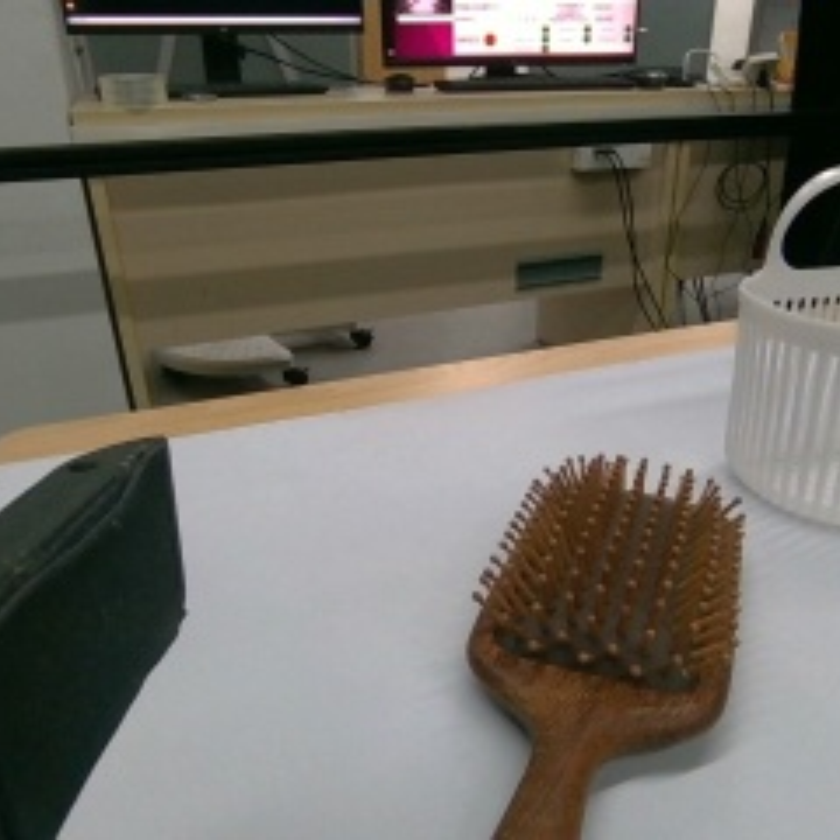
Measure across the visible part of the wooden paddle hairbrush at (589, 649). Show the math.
Actual span ≈ 8.1 cm
Edge pixels: (470, 643), (732, 657)
Apparent span = √((732 - 470)² + (657 - 643)²) = 262 px
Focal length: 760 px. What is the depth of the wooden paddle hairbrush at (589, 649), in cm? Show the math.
Depth = focal length · actual span / apparent span = 760 · 8.1 / 262 = 23.5 cm
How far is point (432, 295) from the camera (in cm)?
157.8
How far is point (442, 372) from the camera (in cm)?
54.6
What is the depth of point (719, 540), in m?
0.278
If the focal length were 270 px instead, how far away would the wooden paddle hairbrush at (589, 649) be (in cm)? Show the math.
Depth = focal length · actual span / apparent span = 270 · 8.1 / 262 = 8.3 cm
